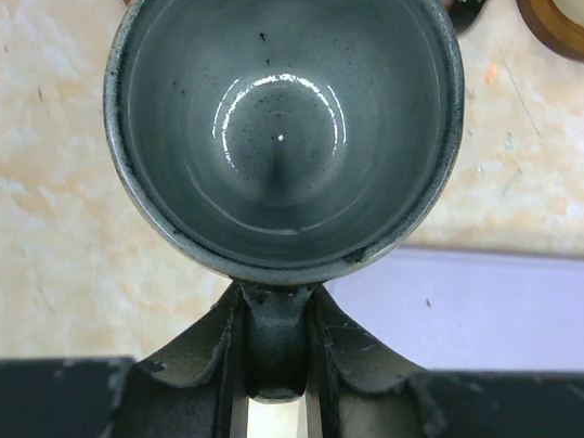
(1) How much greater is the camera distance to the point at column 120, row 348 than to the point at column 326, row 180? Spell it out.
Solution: One hundred twenty-nine millimetres
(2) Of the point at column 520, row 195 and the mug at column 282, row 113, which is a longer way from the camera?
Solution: The point at column 520, row 195
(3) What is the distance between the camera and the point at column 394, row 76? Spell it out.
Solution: One hundred eleven millimetres
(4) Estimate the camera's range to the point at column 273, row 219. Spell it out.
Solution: One hundred nineteen millimetres
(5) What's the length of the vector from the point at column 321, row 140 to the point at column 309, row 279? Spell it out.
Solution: Forty-eight millimetres
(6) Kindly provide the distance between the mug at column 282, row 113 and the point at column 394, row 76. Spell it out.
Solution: Thirty-three millimetres
